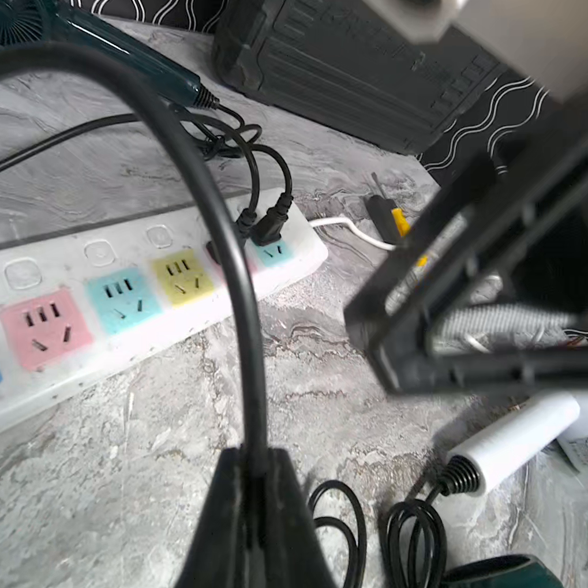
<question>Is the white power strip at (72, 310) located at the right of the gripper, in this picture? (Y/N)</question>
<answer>N</answer>
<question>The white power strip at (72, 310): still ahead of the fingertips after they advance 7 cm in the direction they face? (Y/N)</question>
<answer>Y</answer>
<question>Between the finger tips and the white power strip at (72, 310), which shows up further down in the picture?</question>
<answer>the finger tips</answer>
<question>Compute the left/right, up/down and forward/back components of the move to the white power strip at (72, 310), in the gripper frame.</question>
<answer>left 9.9 cm, down 3.1 cm and forward 10.9 cm</answer>
